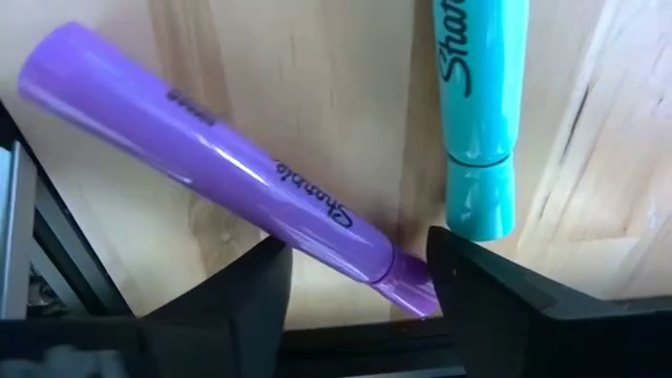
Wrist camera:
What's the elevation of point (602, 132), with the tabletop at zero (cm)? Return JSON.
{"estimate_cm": 0.0}
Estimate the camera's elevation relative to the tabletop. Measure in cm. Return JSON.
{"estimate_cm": 7.6}
